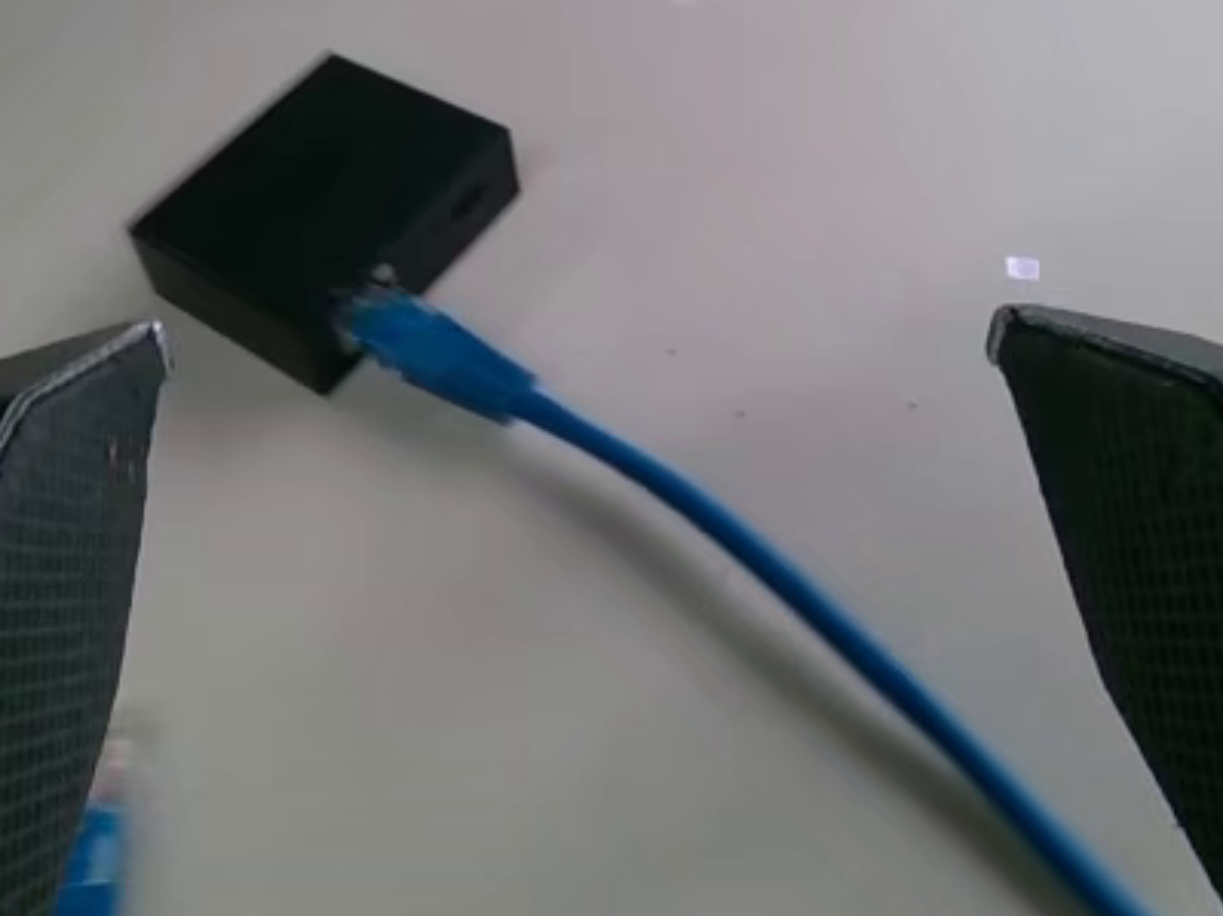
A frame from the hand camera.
the plugged connector seen at (393, 326) length: 3 centimetres
the small black box measured width: 6 centimetres
